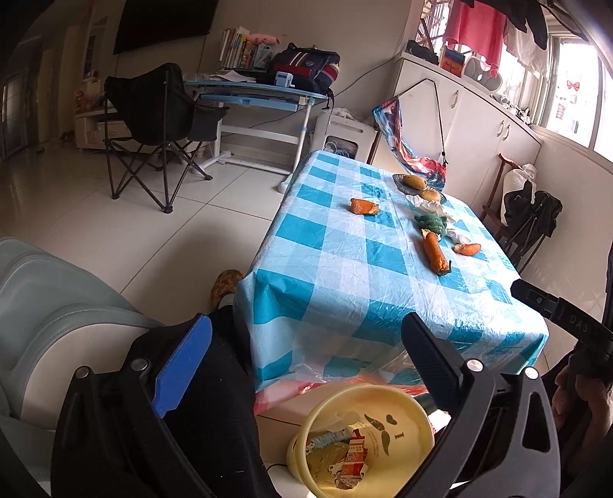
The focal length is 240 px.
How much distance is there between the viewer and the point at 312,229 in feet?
0.967

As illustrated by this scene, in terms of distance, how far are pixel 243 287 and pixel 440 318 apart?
207 mm

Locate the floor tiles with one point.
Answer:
[77, 199]

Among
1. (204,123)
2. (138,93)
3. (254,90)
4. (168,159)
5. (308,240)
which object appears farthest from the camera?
(168,159)

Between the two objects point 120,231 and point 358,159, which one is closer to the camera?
point 120,231

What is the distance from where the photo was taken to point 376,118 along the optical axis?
1125 millimetres

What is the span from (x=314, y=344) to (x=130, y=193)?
1286 millimetres

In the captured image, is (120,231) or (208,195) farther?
(208,195)

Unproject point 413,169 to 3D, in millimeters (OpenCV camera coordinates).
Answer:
(639, -471, 1234)

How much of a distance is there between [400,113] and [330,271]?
1.268 m

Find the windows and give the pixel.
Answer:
(575, 88)

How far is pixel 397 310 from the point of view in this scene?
0.216 metres

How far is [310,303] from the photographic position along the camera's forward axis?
0.700 ft

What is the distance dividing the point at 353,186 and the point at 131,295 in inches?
28.19

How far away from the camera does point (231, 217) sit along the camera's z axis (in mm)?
1028

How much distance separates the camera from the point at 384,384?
1.015 ft

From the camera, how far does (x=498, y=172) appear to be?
113.0cm

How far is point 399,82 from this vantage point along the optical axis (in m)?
1.006

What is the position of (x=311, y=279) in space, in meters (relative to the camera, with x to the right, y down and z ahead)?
(0.006, 0.029, 0.223)
